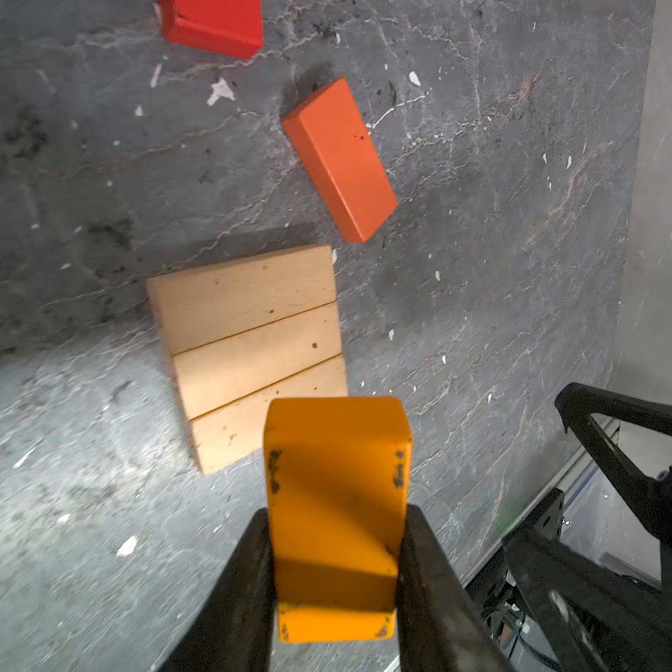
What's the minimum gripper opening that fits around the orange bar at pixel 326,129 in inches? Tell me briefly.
Looks like 1.3 inches.
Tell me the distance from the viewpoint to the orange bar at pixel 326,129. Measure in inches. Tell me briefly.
6.1 inches.
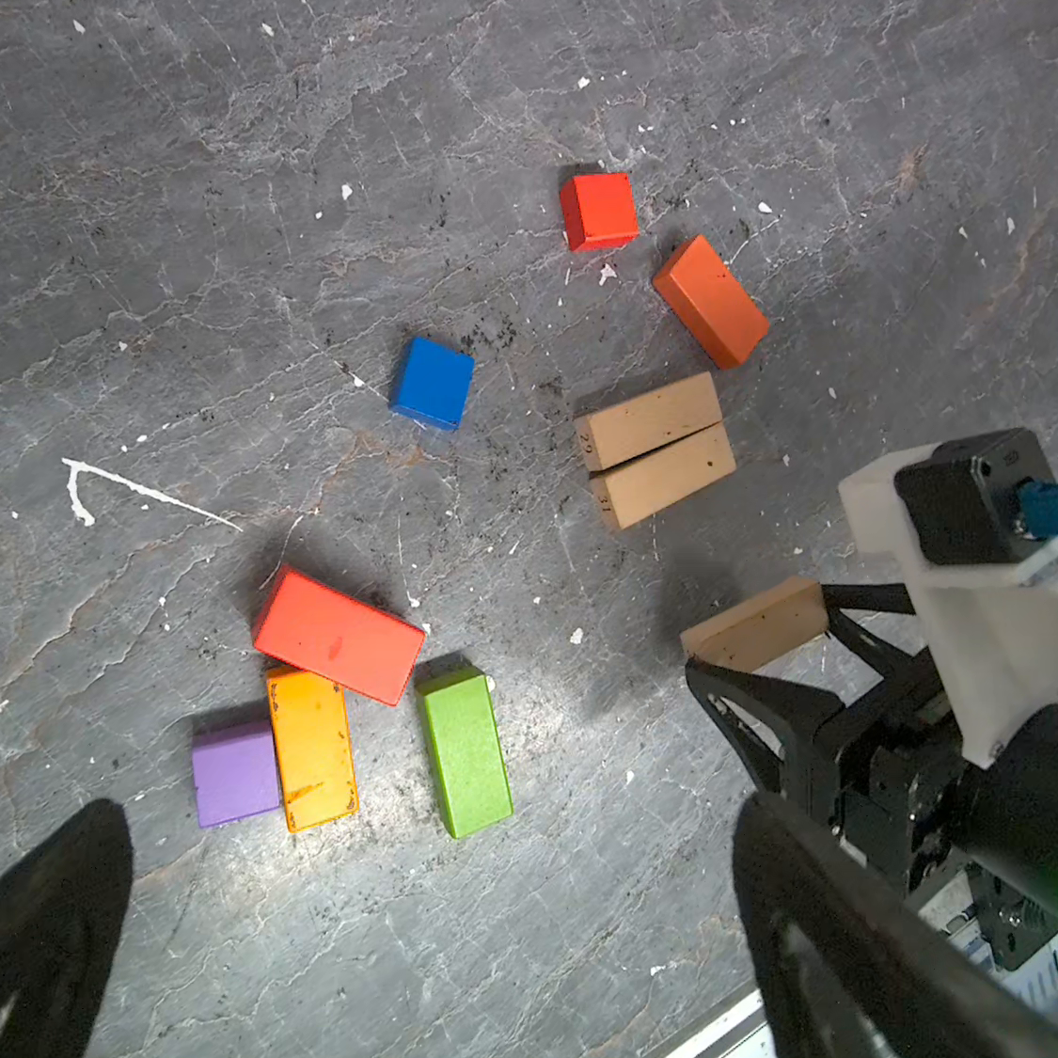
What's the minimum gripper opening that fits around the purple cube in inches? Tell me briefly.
Looks like 1.2 inches.
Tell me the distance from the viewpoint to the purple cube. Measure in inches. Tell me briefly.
9.6 inches.
